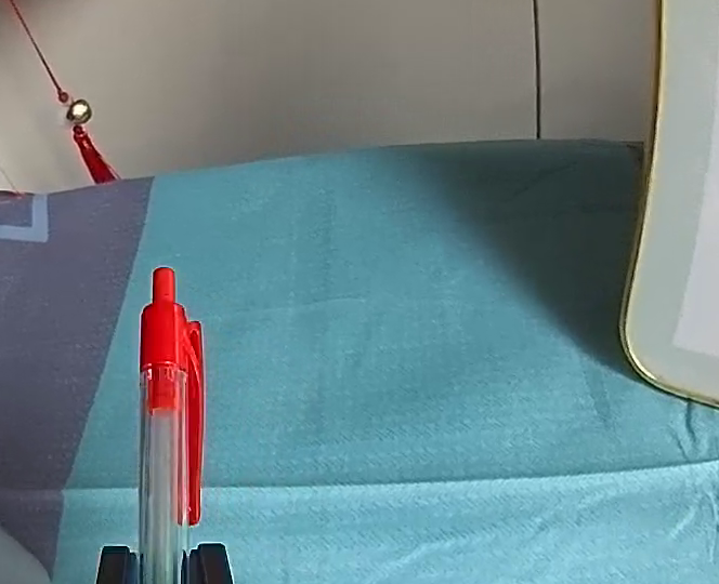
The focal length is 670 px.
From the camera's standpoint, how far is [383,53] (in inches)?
20.42

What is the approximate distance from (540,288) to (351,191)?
0.345ft

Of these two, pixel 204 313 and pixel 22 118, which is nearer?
pixel 204 313

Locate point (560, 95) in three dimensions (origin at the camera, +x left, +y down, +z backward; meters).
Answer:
(-0.178, -0.167, -0.537)

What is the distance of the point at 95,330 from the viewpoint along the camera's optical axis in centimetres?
28.4

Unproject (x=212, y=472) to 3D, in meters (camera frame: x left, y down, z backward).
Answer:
(0.052, 0.065, -0.229)

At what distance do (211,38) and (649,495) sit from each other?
459mm

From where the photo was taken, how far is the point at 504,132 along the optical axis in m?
0.569

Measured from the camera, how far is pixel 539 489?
21.2 cm

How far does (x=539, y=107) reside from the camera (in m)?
0.547

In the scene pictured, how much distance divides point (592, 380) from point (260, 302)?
141mm

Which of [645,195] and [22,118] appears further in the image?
[22,118]

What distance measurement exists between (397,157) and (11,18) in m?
0.378

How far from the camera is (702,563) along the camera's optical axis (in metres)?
0.189

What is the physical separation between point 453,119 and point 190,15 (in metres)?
0.232

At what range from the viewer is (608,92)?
0.527 m

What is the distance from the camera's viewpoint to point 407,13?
0.492 meters

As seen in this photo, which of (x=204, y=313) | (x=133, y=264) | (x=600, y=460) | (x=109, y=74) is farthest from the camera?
(x=109, y=74)

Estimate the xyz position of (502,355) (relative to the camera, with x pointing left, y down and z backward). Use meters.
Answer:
(-0.055, 0.022, -0.251)

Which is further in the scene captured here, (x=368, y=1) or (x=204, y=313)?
(x=368, y=1)

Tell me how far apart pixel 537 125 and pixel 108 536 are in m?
0.486

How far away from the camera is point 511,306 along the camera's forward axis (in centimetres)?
26.6

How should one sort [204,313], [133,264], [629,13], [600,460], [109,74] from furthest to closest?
[109,74] → [629,13] → [133,264] → [204,313] → [600,460]
